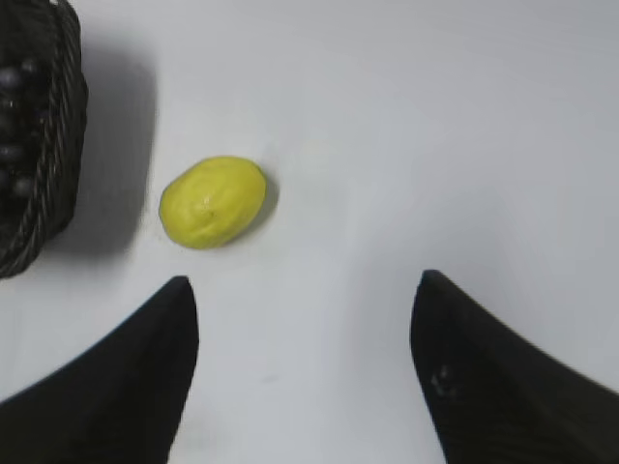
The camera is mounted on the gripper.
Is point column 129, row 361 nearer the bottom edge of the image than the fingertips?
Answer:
yes
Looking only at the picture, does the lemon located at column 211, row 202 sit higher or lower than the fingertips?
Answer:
higher
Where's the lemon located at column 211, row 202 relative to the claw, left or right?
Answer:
left
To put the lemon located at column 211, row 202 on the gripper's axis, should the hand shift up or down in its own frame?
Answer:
down
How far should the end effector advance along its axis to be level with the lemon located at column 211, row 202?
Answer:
roughly 19.7 cm
